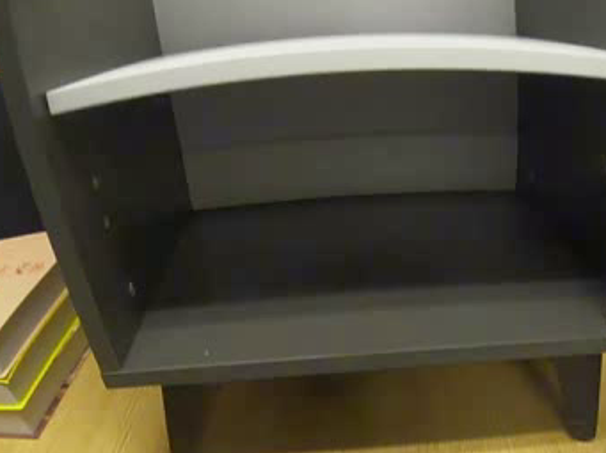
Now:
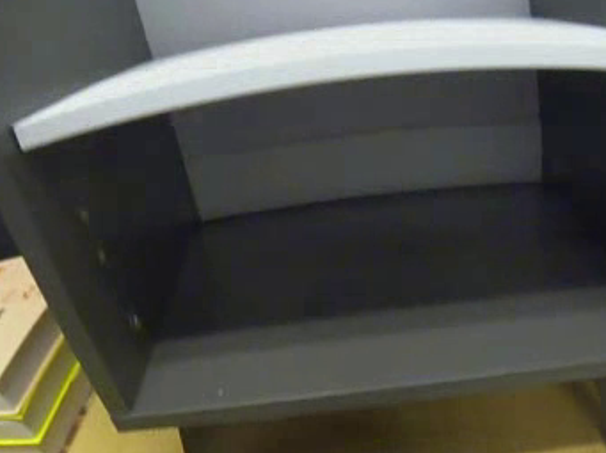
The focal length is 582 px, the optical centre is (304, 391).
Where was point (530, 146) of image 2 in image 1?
[507, 157]
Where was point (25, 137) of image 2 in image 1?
[56, 103]
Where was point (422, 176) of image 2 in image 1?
[404, 181]
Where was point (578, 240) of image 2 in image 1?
[546, 241]
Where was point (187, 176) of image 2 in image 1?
[184, 171]
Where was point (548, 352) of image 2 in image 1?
[513, 333]
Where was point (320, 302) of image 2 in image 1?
[304, 284]
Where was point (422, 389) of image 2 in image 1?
[395, 360]
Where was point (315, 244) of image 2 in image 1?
[301, 235]
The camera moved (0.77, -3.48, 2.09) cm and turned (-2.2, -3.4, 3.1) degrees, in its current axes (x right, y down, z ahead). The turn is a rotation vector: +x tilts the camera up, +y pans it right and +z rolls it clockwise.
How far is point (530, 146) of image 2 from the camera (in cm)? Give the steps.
Match in image 1: (507, 157)
Lens distortion: too large to triangulate
Depth ≈ 45.3 cm
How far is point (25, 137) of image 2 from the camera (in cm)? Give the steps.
Match in image 1: (56, 103)
Lens distortion: too large to triangulate
Depth ≈ 22.4 cm
